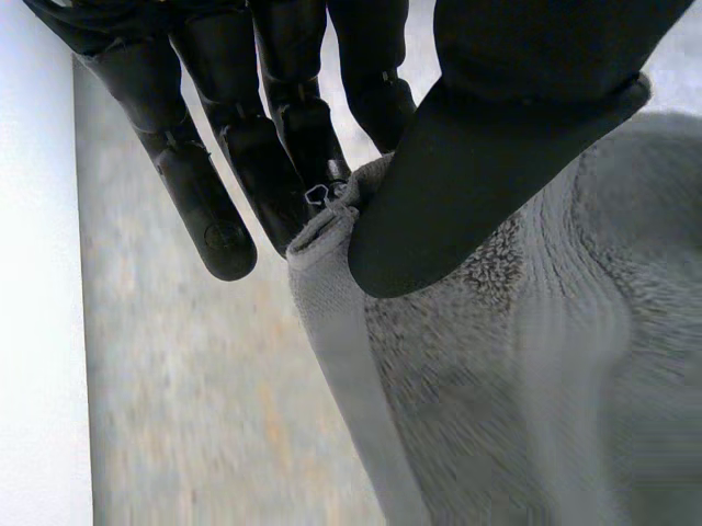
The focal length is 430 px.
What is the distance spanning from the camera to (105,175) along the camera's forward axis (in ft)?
2.016

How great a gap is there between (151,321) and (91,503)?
0.712ft

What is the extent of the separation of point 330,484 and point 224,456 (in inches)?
5.20

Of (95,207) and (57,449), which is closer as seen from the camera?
(57,449)

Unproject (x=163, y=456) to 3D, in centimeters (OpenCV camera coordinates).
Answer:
(-22.8, 23.0, 51.7)

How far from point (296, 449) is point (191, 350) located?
182mm

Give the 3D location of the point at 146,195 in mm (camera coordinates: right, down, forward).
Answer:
(-288, -100, 599)

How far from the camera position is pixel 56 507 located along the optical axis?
0.446m

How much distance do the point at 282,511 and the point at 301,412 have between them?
108 mm

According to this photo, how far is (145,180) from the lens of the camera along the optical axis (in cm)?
60.5

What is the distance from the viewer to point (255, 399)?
0.527 m

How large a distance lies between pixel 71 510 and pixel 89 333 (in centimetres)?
20.6

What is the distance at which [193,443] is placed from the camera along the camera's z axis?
1.708ft

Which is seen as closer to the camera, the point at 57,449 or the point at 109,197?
the point at 57,449

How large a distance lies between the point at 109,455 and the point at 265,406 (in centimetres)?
20.0

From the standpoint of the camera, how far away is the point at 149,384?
21.36 inches

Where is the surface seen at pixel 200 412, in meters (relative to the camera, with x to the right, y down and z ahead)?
(-0.188, 0.181, 0.530)

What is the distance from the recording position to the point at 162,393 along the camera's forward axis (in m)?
0.539

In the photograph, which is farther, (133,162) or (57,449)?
(133,162)

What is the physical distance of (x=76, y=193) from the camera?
0.607 metres

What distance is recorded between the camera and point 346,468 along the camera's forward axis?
0.502 metres
